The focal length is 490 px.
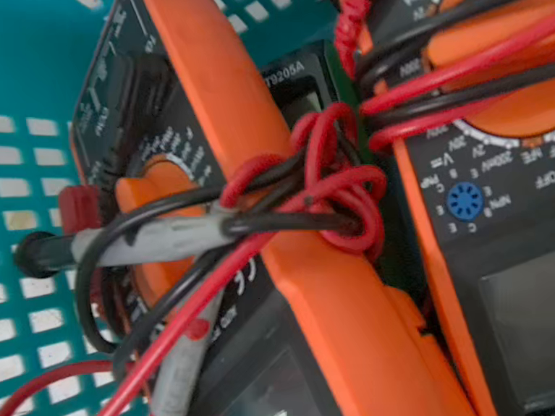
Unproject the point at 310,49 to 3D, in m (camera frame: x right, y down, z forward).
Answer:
(0.011, -0.042, 0.140)

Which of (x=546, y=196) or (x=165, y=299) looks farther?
(x=165, y=299)

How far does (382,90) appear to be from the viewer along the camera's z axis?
0.392 ft

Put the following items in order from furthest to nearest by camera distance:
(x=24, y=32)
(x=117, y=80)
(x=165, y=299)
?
(x=24, y=32) > (x=117, y=80) > (x=165, y=299)

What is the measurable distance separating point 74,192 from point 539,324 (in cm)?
14.1

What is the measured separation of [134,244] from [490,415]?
0.303ft

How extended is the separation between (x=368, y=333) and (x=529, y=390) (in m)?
0.041

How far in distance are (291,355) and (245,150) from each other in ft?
0.156

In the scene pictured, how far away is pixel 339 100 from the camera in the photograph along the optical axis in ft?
0.414

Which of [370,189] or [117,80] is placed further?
[117,80]

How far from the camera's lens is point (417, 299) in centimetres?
12.1

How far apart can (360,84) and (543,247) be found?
0.192 feet

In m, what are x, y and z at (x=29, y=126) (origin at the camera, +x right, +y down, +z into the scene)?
(-0.082, -0.026, 0.194)

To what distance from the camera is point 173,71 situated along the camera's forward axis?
141 millimetres

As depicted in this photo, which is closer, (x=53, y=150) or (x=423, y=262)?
(x=423, y=262)

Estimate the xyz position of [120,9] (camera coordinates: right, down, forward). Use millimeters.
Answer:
(-44, -55, 164)

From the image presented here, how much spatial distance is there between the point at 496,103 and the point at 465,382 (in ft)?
0.209

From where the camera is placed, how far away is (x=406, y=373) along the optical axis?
0.102 meters

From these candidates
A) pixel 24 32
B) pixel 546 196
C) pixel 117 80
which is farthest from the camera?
pixel 24 32

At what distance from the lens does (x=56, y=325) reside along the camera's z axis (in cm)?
17.9

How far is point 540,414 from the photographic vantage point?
0.101 metres

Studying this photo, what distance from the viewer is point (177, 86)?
0.458 ft

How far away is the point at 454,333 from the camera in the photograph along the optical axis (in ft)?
0.367
